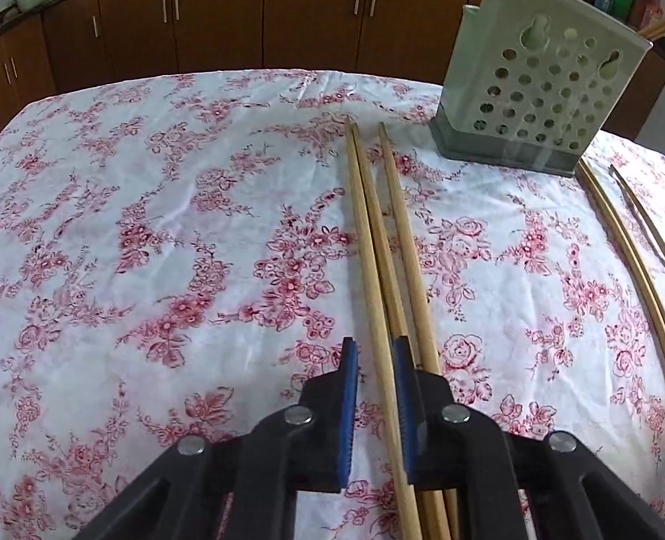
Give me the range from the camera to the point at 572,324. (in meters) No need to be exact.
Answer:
0.15m
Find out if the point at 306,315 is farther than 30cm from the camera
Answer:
No
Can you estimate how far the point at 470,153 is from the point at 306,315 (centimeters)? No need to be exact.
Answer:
17cm
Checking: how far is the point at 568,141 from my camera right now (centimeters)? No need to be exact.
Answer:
21cm
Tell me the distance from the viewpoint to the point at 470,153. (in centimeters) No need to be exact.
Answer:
23cm
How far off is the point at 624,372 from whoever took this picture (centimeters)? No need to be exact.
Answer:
13cm
